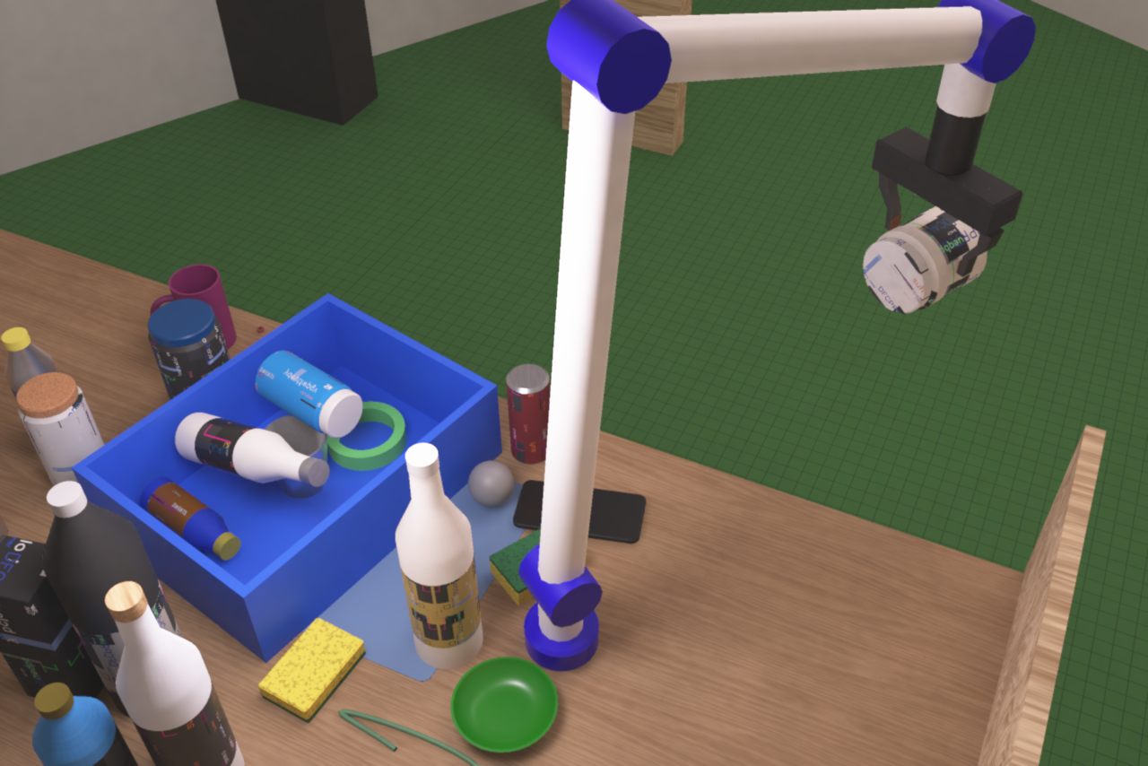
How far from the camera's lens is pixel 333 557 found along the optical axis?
4.173ft

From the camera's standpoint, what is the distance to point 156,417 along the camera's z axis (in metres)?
1.366

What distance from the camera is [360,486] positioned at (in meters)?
1.438

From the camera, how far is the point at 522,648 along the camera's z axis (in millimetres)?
1266

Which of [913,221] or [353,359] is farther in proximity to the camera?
[353,359]

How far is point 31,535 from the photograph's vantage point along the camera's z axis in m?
1.392

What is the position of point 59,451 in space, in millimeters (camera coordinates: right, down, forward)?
(-624, 83, 1384)

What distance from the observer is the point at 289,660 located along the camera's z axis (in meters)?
1.228

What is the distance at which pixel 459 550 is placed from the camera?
3.700ft

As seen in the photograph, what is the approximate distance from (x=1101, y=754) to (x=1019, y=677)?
1.134 meters

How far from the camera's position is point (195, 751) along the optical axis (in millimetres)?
1067

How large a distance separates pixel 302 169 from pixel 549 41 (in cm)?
269.6

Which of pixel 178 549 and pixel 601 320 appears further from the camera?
pixel 178 549

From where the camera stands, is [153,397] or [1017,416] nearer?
[153,397]

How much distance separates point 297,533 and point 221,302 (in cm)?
39.4

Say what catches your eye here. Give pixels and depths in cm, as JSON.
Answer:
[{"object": "bottle", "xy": [246, 451], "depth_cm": 129.8}]

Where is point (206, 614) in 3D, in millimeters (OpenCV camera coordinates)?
(-418, 264, 1296)

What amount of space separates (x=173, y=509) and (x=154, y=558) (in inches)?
2.89
